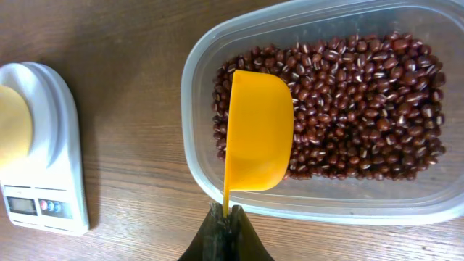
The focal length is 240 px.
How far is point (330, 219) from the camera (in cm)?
12.3
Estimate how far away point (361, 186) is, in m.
0.157
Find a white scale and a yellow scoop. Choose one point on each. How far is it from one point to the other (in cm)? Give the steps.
White scale: at (42, 184), depth: about 30.1 cm
Yellow scoop: at (259, 127), depth: about 10.6 cm
Gap across the image: about 26.6 cm
Depth gap = 30.1 - 10.6 = 19.5 cm
Straight-line distance = sqrt(gap across the image^2 + depth gap^2) = sqrt(26.6^2 + 19.5^2) = 33.0 cm
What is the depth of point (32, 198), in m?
0.314
